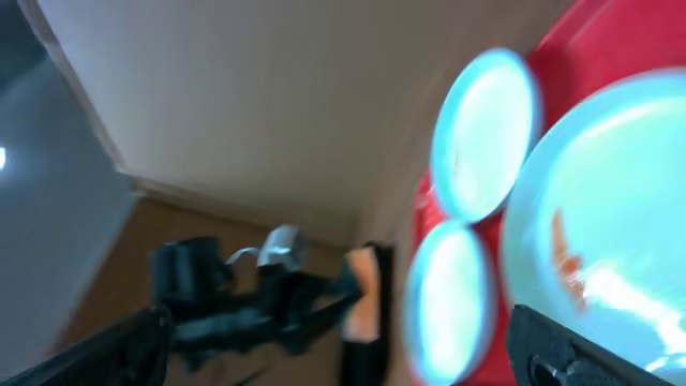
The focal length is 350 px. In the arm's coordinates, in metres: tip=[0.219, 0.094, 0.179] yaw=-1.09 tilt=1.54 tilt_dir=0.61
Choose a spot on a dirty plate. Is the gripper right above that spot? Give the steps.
Dirty plate: pixel (594, 240)
Spot straight below the gripper: right of the picture
Offset right in the picture ≈ -0.029 m
Offset up in the picture ≈ 0.128 m
Picture right, in the arm's axes = (cos(yaw), sin(yaw)) = (cos(-1.09), sin(-1.09)) = (0.462, -0.887)
Picture up, in the arm's axes = (-sin(yaw), cos(yaw)) = (0.887, 0.462)
Move = offset right * picture right + offset up * picture up = -0.029 * (0.462, -0.887) + 0.128 * (0.887, 0.462) = (0.100, 0.085) m
Target = tip + move = (0.219, 0.094) + (0.100, 0.085) = (0.319, 0.179) m
Distance to move = sqrt(0.100^2 + 0.085^2) = 0.131 m
Lined up (within 0.02 m)? 0.131 >= 0.02, so no
